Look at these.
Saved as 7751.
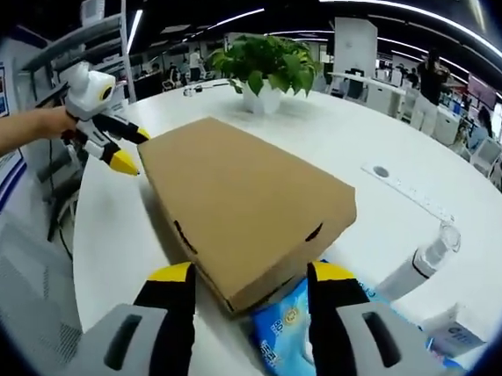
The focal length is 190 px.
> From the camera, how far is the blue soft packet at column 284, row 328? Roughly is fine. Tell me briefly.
Close to 12 cm.
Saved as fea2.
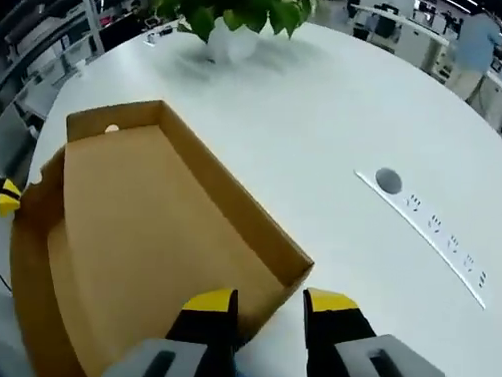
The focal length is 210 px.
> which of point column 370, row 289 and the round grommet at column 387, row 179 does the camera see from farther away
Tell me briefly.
Probably the round grommet at column 387, row 179.
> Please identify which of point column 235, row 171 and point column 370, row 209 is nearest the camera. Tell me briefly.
Point column 370, row 209 is nearer the lens.
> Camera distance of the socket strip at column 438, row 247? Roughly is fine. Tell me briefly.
17 cm or so.
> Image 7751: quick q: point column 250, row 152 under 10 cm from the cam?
no
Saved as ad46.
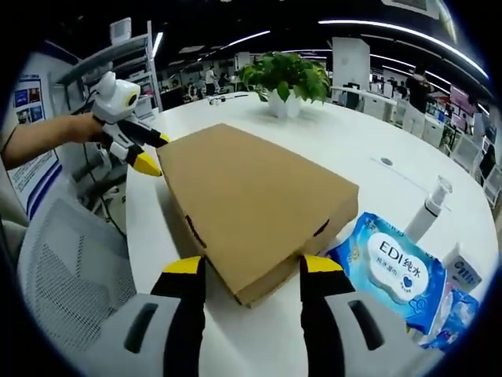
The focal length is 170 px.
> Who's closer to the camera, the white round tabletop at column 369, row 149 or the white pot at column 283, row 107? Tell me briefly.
That's the white round tabletop.
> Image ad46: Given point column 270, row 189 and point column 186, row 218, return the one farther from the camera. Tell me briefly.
Point column 270, row 189 is the farther one.
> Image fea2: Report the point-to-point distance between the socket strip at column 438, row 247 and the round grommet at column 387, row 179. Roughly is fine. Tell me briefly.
roughly 11 cm
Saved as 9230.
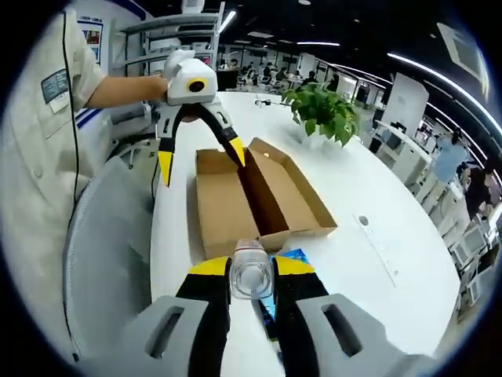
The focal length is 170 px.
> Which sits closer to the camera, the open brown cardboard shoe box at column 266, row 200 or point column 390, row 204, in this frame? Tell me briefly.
The open brown cardboard shoe box at column 266, row 200 is closer.
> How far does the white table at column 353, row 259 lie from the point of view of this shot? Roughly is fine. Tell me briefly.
That's 33 cm.
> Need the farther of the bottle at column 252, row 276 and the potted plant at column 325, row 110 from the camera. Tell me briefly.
The potted plant sits farther back.
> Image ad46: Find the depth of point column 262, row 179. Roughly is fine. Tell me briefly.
Close to 16 cm.
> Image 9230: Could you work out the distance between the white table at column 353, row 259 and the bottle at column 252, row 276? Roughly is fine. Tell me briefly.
Best guess: 38 cm.
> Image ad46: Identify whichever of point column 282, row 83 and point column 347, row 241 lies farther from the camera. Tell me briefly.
Point column 282, row 83 is deeper.
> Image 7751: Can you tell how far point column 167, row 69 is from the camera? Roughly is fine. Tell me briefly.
453 cm, roughly.
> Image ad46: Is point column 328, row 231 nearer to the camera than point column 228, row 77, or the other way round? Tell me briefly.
Point column 328, row 231 is closest.
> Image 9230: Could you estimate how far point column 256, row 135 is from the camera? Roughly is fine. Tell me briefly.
The depth is 76 cm.
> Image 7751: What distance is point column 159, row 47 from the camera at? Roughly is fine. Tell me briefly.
Maybe 422 cm.
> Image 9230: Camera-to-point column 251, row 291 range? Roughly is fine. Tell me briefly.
Roughly 9 cm.
